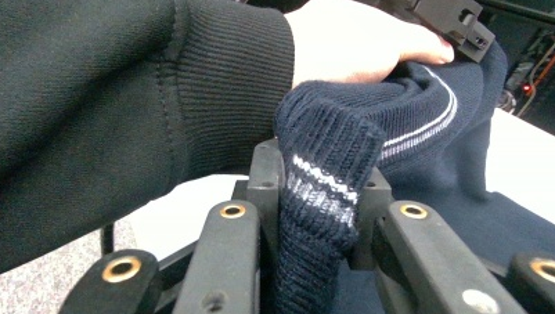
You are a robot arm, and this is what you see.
If I'm looking through this camera, how far away is the sweater at pixel (321, 179)? A rough figure will do.
8 centimetres
Distance from camera: which is greater, point (8, 309) or point (364, 26)?
point (8, 309)
Let me know the depth of point (277, 28). A rough figure will do.
14 centimetres
Say the depth of point (158, 145). A rough figure will do.
11 centimetres
how far is the sweater at pixel (321, 179) from point (277, 28) in real life
A rough figure will do.
9 centimetres
Depth-wise, point (420, 53) or point (330, 239): which comes first?
point (330, 239)
Estimate the distance between the camera and point (338, 154). A rough figure will do.
8 centimetres
If I drew a straight line from point (338, 154) to point (364, 26), how long would it be? A rough figure will do.
11 centimetres
